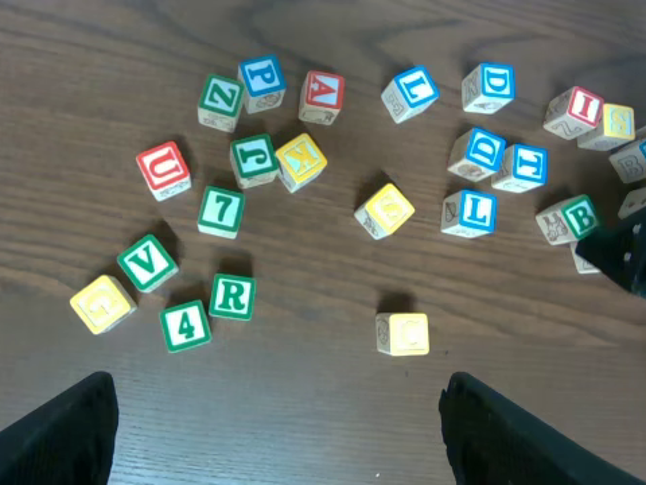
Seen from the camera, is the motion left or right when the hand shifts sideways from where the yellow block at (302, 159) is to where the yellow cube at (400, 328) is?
right
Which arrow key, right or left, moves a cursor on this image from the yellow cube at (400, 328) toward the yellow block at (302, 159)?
left
